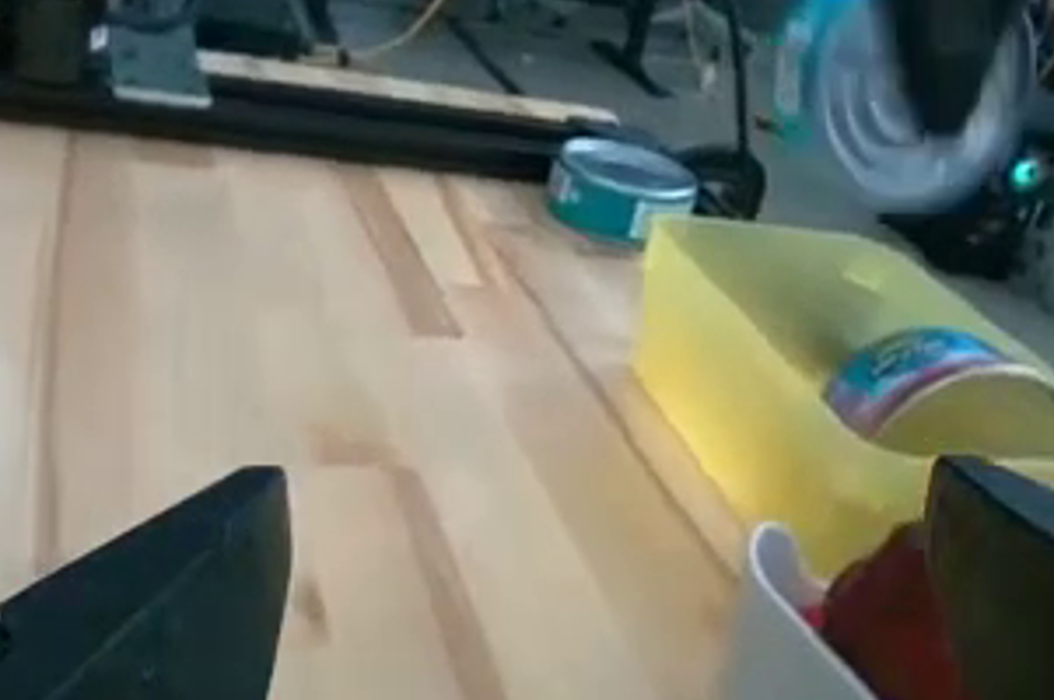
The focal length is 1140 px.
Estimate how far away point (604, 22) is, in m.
4.702
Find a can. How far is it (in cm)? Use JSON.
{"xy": [621, 183], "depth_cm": 63.7}
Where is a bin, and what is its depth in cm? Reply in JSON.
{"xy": [730, 358], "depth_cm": 42.0}
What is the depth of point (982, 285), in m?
3.483
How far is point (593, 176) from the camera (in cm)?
63.8
